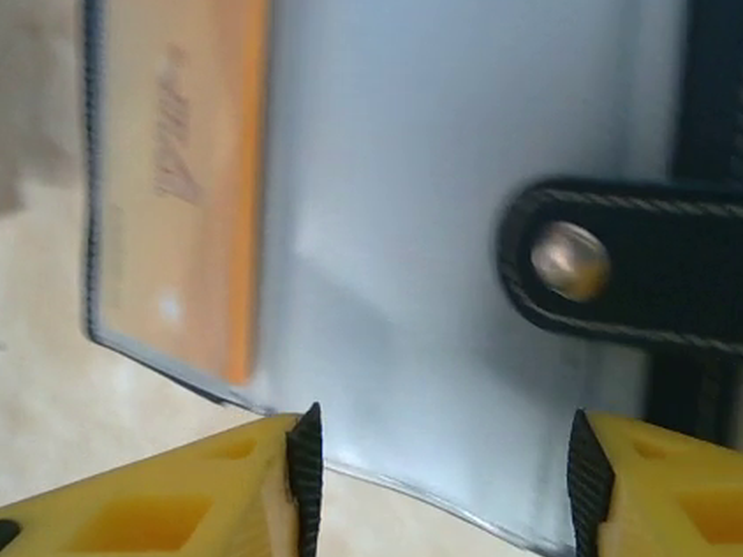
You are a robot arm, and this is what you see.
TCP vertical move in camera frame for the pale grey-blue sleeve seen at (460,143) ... up
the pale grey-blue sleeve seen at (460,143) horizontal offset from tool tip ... right: 0.3 centimetres
